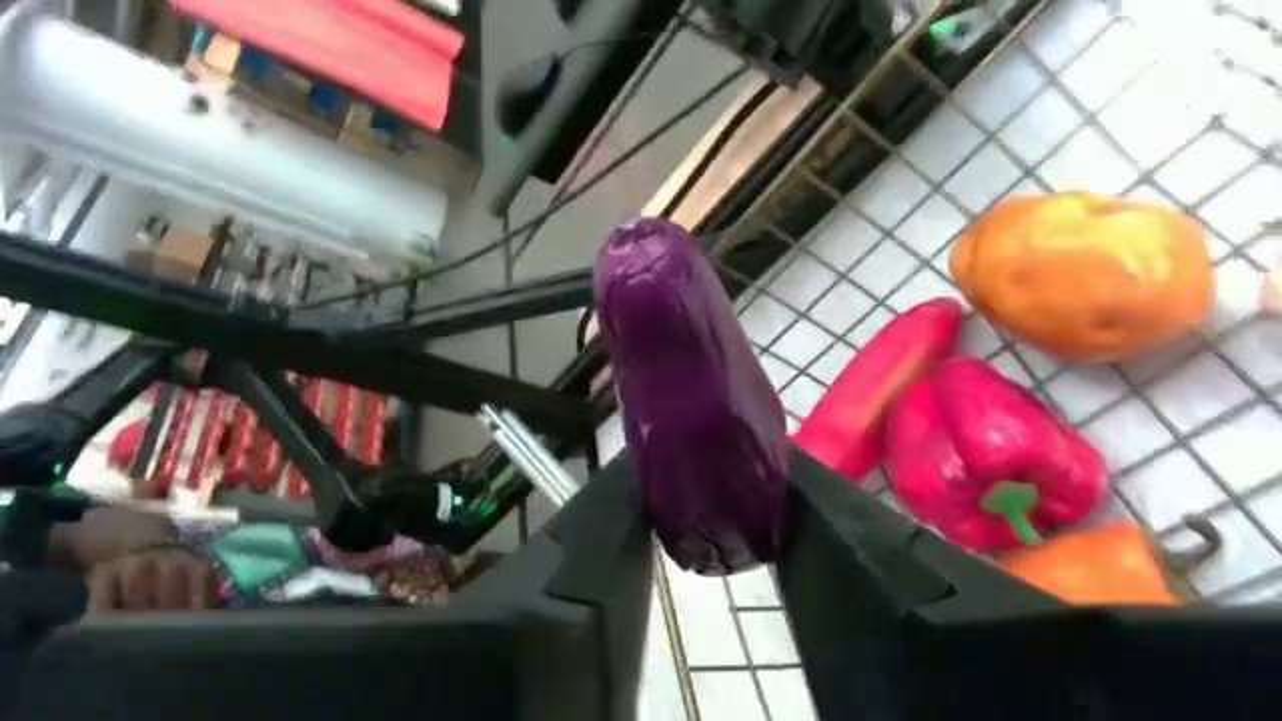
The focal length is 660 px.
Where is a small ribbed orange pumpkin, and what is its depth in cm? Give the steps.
Position in the image: (1084, 269)
Opposite edges: (1081, 193), (1081, 359)
Apparent size = 359 − 193 = 166 px
Physical size ≈ 5.9 cm
Depth = focal length × physical size / apparent size = 660 × 5.9 / 166 = 23.5 cm
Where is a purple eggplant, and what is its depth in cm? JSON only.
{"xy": [706, 431], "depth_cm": 8.0}
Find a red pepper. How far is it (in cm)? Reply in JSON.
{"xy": [998, 477], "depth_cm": 24.3}
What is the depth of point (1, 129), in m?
3.111
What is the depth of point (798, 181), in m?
0.410
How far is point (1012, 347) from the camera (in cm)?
29.5
